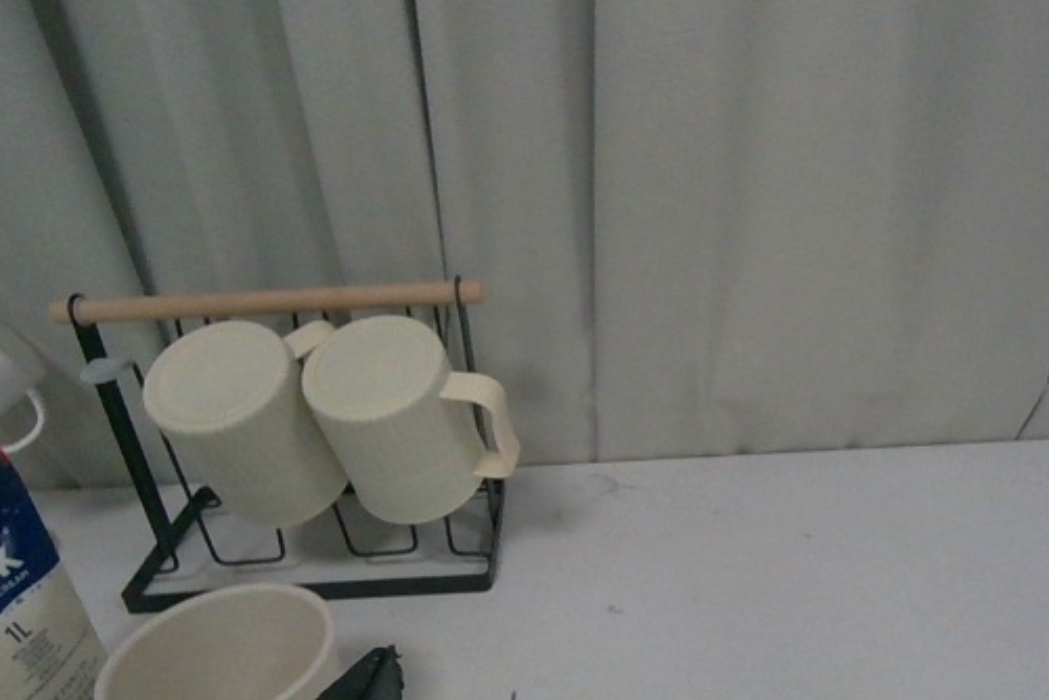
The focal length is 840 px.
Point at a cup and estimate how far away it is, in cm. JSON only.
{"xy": [384, 392], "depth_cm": 41.8}
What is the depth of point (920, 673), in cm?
45.2
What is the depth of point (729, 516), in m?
0.583
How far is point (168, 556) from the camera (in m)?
0.536
